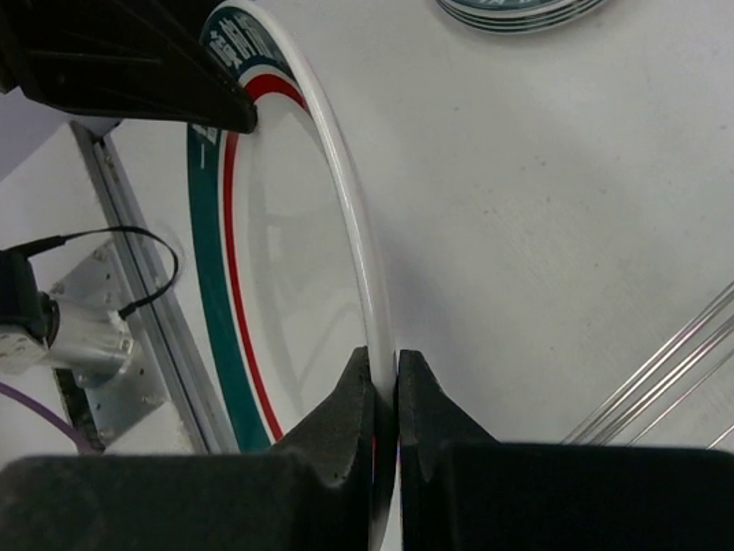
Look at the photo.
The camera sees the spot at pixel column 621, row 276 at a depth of 14.6 inches.
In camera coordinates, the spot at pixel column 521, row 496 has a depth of 1.3 inches.
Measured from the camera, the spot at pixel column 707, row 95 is 14.8 inches away.
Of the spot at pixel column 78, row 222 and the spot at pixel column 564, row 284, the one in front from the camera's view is the spot at pixel column 564, row 284.
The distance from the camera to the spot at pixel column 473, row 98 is 18.0 inches.
